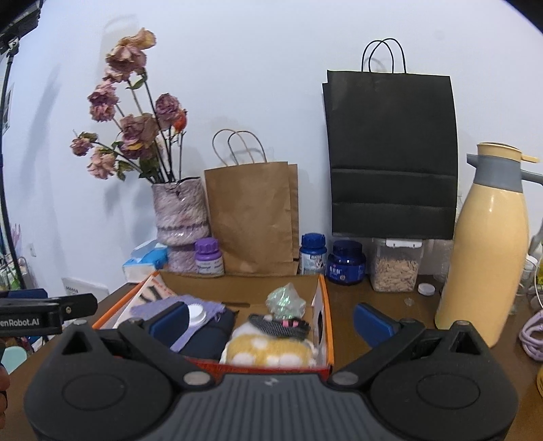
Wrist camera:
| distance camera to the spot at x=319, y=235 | 55.6 cm |
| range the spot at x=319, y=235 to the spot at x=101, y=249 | 79.0 cm |
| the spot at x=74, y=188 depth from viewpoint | 74.8 cm |
